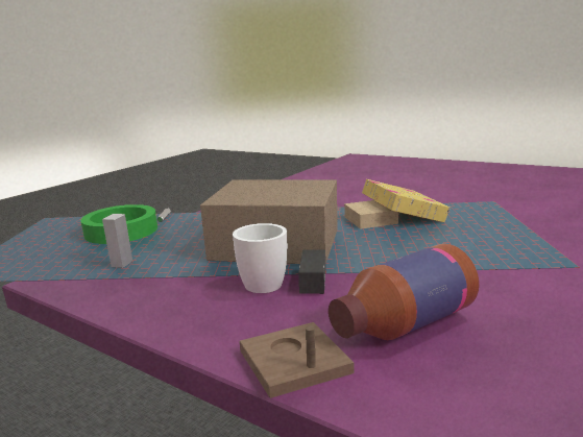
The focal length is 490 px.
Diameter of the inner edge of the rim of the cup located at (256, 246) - 1.8 in
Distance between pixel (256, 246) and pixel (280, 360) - 5.1 in
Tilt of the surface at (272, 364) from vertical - 90 degrees
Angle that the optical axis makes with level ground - 18 degrees
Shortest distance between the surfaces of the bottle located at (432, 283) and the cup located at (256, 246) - 3.4 in
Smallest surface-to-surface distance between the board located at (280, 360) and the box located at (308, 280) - 2.7 in
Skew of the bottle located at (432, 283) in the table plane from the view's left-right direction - 34 degrees
